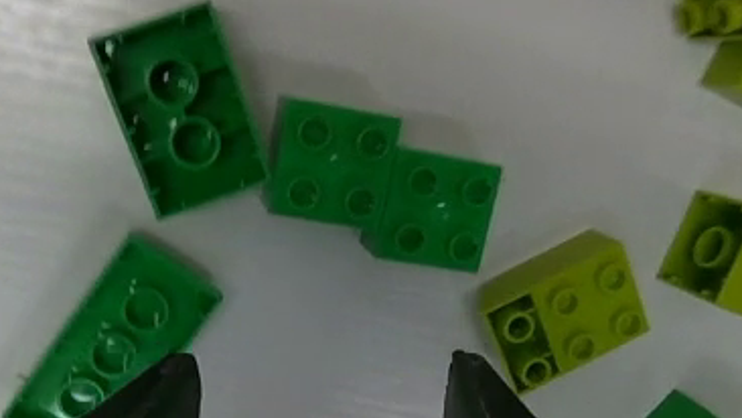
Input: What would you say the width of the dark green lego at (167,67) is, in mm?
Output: 31 millimetres
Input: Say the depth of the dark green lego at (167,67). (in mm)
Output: 199 millimetres
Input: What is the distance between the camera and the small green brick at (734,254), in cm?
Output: 23.3 centimetres
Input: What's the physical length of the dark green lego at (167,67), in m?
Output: 0.046 metres
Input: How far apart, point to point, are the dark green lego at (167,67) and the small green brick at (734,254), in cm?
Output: 17.0 centimetres
